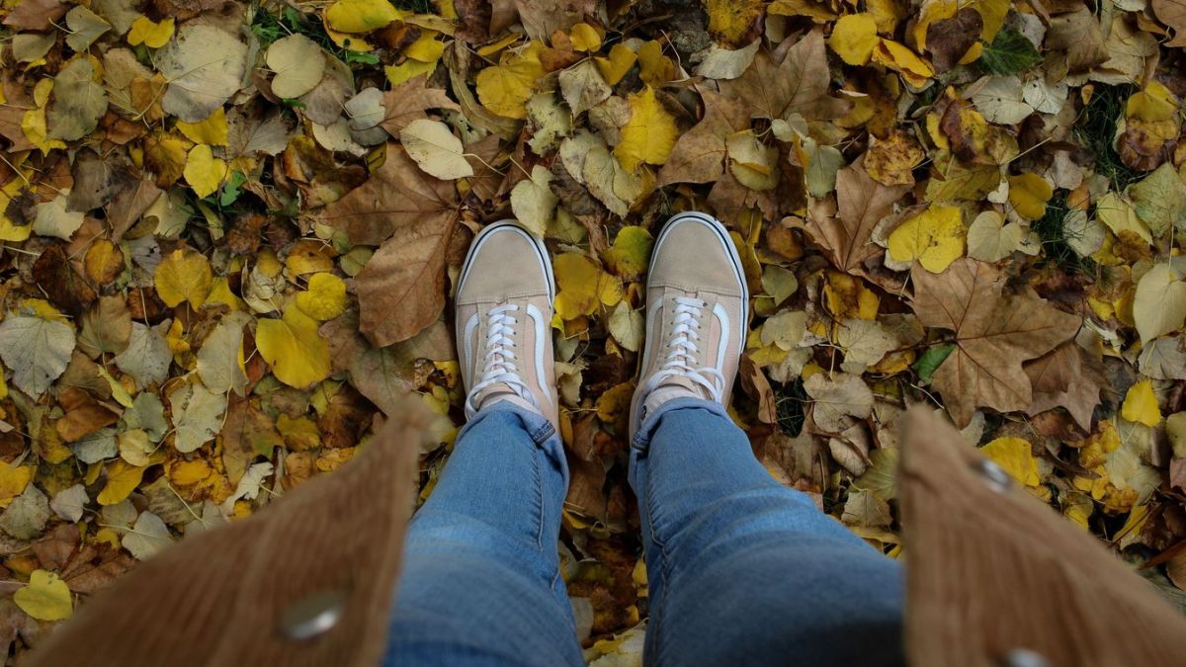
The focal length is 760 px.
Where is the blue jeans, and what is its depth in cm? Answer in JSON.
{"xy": [693, 552], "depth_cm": 55.9}
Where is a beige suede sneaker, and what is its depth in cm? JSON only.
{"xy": [692, 317], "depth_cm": 84.4}
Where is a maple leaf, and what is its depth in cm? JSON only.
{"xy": [402, 248], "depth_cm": 78.0}
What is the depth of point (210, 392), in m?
0.787
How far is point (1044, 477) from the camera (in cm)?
80.5
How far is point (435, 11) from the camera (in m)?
0.771
